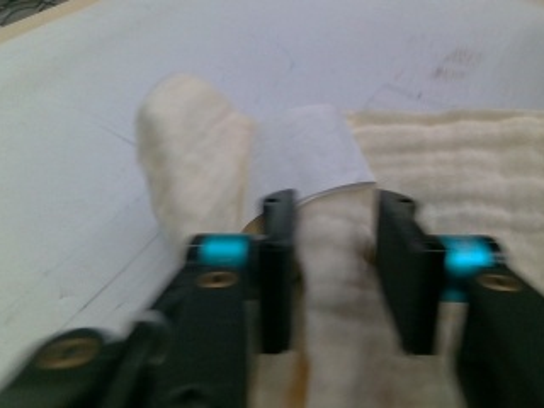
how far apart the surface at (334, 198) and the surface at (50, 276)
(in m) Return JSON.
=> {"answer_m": 0.134}
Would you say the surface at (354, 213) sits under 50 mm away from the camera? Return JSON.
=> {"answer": false}
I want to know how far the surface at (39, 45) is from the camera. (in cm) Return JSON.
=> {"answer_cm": 29.3}
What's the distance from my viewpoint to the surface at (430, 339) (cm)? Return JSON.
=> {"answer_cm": 7.5}
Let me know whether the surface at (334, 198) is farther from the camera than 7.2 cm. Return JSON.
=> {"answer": true}
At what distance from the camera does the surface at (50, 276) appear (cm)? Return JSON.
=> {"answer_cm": 16.6}
